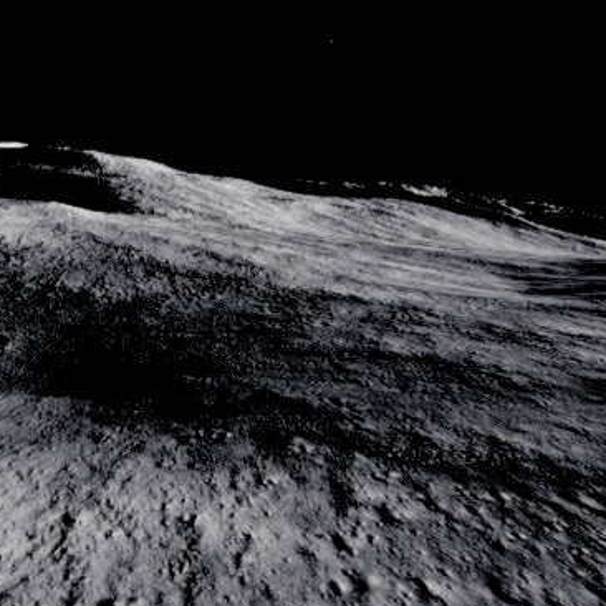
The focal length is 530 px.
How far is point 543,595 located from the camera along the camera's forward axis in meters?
14.1

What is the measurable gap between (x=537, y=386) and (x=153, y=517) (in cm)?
2635

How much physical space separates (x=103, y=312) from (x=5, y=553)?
46.6m

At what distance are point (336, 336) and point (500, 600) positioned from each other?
3515cm

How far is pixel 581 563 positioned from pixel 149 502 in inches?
556

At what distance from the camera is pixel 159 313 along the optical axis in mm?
58782

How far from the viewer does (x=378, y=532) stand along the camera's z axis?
1698 centimetres

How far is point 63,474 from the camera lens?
21.8 m

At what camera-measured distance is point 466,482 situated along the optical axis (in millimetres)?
20950

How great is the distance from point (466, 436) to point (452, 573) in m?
11.8

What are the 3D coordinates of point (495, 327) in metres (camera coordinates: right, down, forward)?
(19.61, 2.60, 55.06)

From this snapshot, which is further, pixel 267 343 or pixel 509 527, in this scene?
pixel 267 343

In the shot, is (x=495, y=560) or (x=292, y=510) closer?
(x=495, y=560)

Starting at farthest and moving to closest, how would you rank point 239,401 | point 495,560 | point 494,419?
1. point 239,401
2. point 494,419
3. point 495,560

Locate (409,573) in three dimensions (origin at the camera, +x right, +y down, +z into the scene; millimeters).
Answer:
(2956, 7594, 14803)

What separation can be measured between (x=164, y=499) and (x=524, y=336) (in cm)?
4057

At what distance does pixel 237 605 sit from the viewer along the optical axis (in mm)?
13145

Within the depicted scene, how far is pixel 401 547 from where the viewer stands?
16159 millimetres

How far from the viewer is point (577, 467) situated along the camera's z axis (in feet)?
73.9

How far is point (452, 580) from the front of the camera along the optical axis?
1460 centimetres

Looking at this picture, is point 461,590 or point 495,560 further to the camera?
point 495,560

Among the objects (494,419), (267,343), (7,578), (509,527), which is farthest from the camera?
(267,343)

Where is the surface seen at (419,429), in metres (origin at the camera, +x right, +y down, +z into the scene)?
(5.84, 6.46, 26.90)
